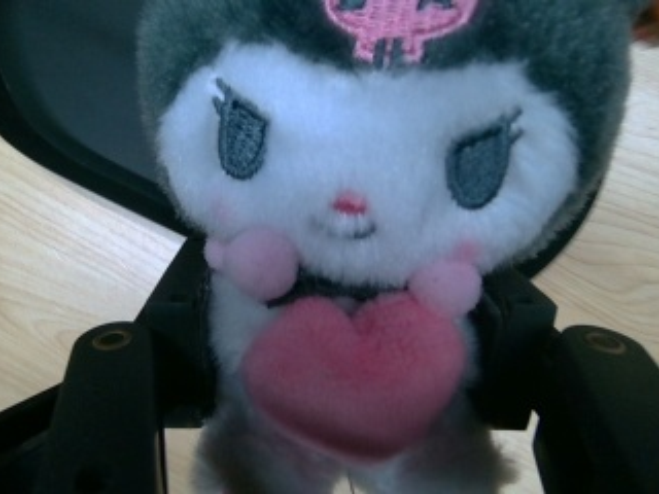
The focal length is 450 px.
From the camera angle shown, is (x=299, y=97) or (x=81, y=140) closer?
(x=299, y=97)

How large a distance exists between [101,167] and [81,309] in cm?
7.9

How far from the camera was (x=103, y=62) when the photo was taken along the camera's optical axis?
8.33 inches

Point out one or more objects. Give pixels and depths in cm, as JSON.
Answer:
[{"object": "plush toy", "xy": [363, 194], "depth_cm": 6.5}, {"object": "pink heart", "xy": [355, 373], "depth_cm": 6.7}]

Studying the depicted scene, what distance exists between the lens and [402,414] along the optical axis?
0.066 metres

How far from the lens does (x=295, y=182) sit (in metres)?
0.065

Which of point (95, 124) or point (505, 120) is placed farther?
point (95, 124)

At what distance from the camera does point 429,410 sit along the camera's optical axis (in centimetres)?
6.8

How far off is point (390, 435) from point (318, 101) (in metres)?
0.049

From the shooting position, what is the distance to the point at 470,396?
7.9cm

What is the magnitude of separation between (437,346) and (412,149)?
0.098ft

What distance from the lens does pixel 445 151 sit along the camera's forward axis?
0.209ft

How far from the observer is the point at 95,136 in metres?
0.218

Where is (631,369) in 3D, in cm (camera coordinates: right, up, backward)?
(4.3, -1.7, -6.7)

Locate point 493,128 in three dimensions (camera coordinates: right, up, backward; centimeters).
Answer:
(2.2, 1.6, -6.3)

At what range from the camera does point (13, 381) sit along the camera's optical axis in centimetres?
24.5

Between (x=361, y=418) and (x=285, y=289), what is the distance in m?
0.022

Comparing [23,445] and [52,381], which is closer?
[23,445]
